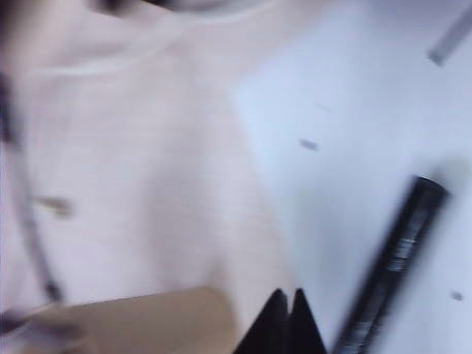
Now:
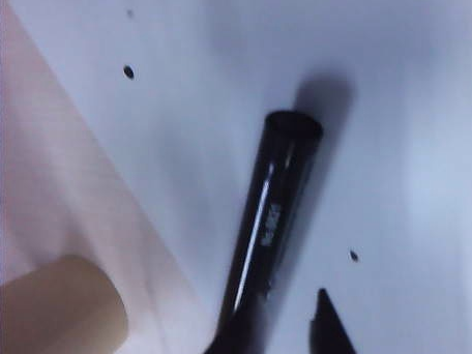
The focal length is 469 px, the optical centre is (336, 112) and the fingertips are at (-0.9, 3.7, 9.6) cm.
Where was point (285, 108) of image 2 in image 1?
[423, 176]
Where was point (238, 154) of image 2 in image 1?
[375, 213]
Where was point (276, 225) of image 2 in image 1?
[407, 254]
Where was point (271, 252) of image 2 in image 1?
[398, 277]
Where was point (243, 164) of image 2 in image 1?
[378, 220]
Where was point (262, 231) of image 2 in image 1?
[393, 258]
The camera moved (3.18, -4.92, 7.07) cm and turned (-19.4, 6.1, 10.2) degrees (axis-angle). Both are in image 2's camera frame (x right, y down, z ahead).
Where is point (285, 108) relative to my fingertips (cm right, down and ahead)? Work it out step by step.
In image 1: (423, 176)
Lens distortion: small
Without the rotation = (423, 176) rotated by (19.4, -6.1, -10.2) degrees = (369, 4)
Shift in y = 4 − 108 = -104 px
Pixels from centre = 4 − 112 = -108 px
Depth = (focal length × move down − pixels from centre × move ahead) / shift = (469 × (-4.92) − (-108) × 7.07) / (-104) = (-2307.48 − (-763.56)) / (-104) = -1543.92 / (-104) = 14.8 cm
Right of the camera = (x − centre x) × depth / focal length = (285 − 336) × 14.8 / 469 = -1.6 cm
Down from the camera = (y − centre y) × depth / focal length = (108 − 112) × 14.8 / 469 = -0.1 cm
From the fingertips = (right, down, depth) − fingertips = (-1.6, -0.1, 14.8) − (-0.9, 3.7, 9.6) = (-0.7, -3.8, 5.2) cm
Between the fingers? no
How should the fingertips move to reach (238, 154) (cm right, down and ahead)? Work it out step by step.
In image 1: (375, 213)
Lens distortion: small
Without the rotation = (375, 213) rotated by (19.4, -6.1, -10.2) degrees = (327, 49)
Shift in y = 49 − 154 = -105 px
Pixels from centre = 49 − 112 = -63 px
Depth = (focal length × move down − pixels from centre × move ahead) / shift = (469 × (-4.92) − (-63) × 7.07) / (-105) = (-2307.48 − (-445.41)) / (-105) = -1862.07 / (-105) = 17.7 cm
Right of the camera = (x − centre x) × depth / focal length = (238 − 336) × 17.7 / 469 = -3.7 cm
Down from the camera = (y − centre y) × depth / focal length = (154 − 112) × 17.7 / 469 = 1.6 cm
From the fingertips = (right, down, depth) − fingertips = (-3.7, 1.6, 17.7) − (-0.9, 3.7, 9.6) = (-2.8, -2.1, 8.1) cm
Between the fingers? no
